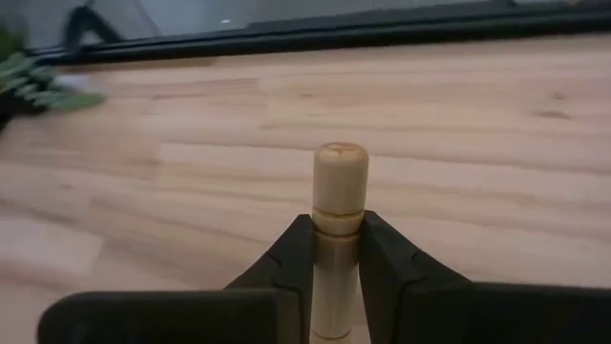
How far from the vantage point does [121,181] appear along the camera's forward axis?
0.360m

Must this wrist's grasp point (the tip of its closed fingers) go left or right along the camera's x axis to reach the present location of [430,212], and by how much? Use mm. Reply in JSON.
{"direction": "right", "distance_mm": 90}

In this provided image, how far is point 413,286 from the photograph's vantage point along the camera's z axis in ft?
0.198

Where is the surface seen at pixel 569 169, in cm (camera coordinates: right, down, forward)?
(19.9, -0.3, 22.9)

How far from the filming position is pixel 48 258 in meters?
0.343

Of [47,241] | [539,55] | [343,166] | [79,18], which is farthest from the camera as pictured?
[79,18]

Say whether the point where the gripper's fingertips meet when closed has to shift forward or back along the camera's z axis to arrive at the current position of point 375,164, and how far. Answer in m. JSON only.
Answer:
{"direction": "forward", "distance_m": 0.166}

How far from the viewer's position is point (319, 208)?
0.328 ft

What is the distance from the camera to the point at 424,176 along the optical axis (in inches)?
10.18

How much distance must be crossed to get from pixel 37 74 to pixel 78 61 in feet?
0.246

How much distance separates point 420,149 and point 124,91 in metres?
0.403

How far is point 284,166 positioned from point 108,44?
1.262 feet

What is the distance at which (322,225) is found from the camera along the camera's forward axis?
0.099m

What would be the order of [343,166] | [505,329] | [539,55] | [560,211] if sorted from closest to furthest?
[505,329] < [343,166] < [560,211] < [539,55]

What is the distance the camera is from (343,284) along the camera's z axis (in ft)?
0.340

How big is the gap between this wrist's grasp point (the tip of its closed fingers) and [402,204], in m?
0.161

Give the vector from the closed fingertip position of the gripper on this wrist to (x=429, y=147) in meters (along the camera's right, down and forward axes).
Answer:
(0.099, -0.041, 0.159)

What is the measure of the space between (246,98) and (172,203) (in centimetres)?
14.1

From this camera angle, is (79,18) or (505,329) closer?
(505,329)

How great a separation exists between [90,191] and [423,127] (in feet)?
1.246

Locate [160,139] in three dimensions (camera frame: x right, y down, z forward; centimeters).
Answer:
(-17.1, -4.1, 37.1)

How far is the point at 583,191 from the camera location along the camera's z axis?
22.0cm

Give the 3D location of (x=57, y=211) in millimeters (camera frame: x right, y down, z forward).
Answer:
(-296, 46, 370)

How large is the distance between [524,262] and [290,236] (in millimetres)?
208

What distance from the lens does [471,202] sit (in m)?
0.239

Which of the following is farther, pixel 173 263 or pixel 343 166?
pixel 173 263

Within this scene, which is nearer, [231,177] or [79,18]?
[231,177]
